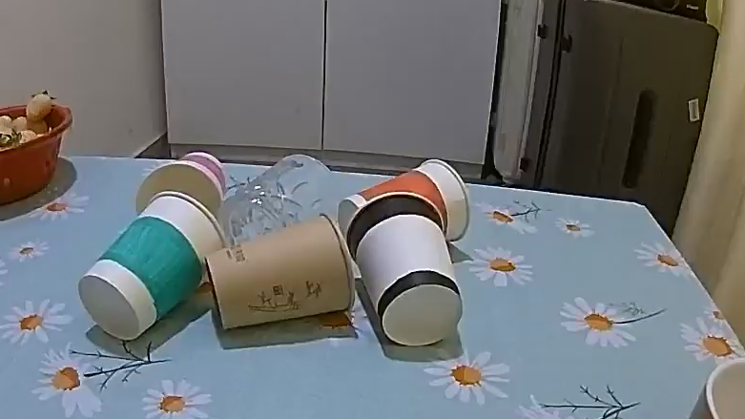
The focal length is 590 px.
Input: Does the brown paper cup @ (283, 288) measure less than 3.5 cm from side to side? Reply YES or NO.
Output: NO
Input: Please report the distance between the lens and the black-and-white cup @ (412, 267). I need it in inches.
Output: 14.4
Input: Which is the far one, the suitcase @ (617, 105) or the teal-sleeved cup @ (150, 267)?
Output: suitcase
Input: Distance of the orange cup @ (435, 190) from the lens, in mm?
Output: 460
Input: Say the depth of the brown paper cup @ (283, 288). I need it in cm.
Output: 37.4
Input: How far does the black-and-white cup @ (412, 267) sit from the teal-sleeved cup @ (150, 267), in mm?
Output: 168
